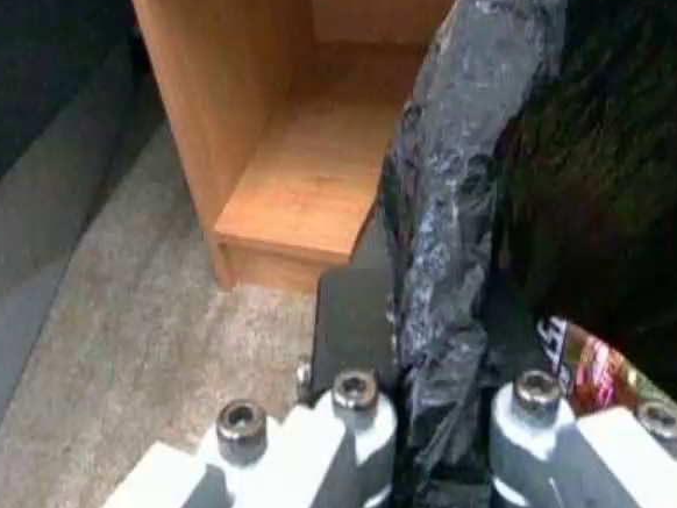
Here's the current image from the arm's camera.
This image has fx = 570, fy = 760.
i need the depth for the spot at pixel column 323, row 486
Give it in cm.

7.6 cm

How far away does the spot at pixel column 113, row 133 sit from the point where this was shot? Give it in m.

0.814 m

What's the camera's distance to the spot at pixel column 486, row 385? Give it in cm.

9.2 cm

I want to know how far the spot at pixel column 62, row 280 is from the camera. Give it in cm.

67.6 cm

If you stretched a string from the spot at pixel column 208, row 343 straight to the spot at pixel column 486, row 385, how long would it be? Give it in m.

0.528 m

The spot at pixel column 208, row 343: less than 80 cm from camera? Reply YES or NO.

YES

